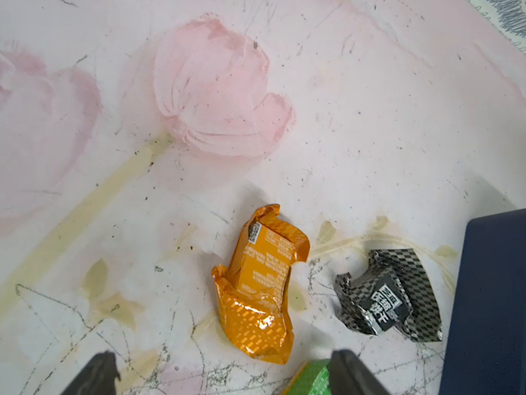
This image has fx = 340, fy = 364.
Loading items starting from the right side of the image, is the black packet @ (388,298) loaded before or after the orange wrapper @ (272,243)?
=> before
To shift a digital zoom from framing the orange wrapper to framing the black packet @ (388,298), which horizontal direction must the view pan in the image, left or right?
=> right
